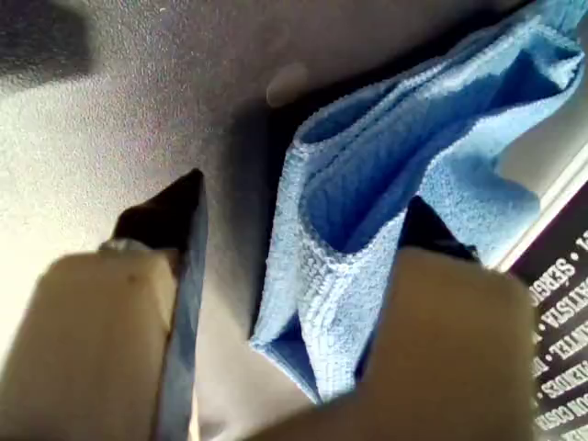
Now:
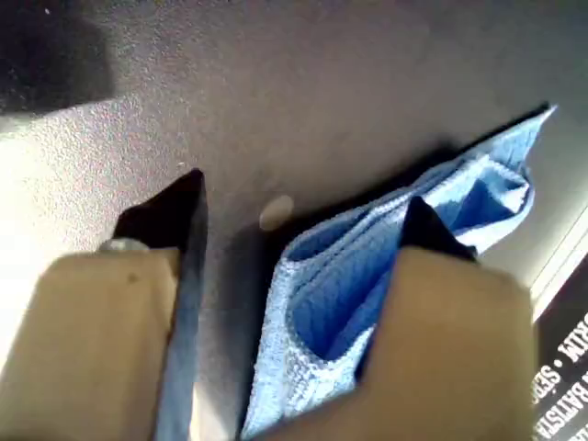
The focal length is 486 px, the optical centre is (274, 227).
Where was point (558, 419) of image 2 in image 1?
[568, 309]
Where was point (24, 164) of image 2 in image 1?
out of view
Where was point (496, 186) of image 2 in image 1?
[544, 56]
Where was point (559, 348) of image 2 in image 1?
[578, 241]
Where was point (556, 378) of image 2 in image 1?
[570, 271]
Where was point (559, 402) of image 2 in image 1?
[571, 294]
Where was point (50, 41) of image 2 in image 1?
out of view
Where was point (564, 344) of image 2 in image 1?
[583, 237]
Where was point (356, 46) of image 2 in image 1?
out of view
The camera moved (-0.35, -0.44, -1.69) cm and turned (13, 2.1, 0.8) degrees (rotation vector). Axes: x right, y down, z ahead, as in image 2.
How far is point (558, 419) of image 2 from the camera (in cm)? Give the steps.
In image 1: (568, 309)
Lens distortion: small
Without the rotation = (568, 309) rotated by (-13, -2.1, -0.8) degrees = (564, 421)
Disparity in x = 564 - 558 = 6 px, too small to triangulate
Estimated depth ≈ 71.2 cm
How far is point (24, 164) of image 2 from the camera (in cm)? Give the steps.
In image 1: out of view, so can't triangulate
Estimated depth ≈ 11.5 cm
